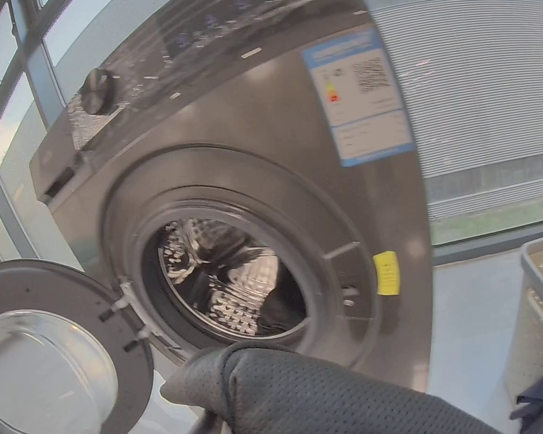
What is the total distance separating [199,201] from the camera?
28.4cm

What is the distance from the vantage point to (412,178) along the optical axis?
21.5 centimetres

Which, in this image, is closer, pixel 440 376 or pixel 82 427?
pixel 82 427

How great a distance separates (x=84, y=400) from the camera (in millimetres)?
248

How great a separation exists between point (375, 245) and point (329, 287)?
79mm

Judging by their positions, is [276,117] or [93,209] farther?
[93,209]

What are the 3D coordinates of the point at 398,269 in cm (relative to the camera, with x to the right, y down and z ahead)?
(13.8, 5.2, 24.6)

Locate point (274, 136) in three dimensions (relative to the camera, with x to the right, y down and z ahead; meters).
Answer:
(0.004, -0.077, 0.233)

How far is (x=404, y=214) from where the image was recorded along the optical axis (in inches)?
8.93

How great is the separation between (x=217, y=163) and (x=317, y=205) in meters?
0.116

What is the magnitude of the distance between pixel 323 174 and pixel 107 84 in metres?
0.264

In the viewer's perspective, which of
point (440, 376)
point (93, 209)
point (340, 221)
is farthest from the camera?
point (440, 376)

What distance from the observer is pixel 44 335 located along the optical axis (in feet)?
0.858

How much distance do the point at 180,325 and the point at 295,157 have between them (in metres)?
0.387

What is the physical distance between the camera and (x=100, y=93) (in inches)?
9.35

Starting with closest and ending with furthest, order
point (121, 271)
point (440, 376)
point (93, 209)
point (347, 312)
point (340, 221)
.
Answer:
1. point (340, 221)
2. point (347, 312)
3. point (93, 209)
4. point (121, 271)
5. point (440, 376)

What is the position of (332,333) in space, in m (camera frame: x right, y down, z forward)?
(0.086, 0.156, 0.305)

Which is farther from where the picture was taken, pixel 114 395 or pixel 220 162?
pixel 114 395

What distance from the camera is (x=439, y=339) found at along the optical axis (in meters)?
0.606

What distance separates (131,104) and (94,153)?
0.336ft

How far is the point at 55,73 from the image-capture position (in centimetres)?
110.1

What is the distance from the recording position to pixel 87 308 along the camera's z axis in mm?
331

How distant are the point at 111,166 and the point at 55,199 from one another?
192 millimetres
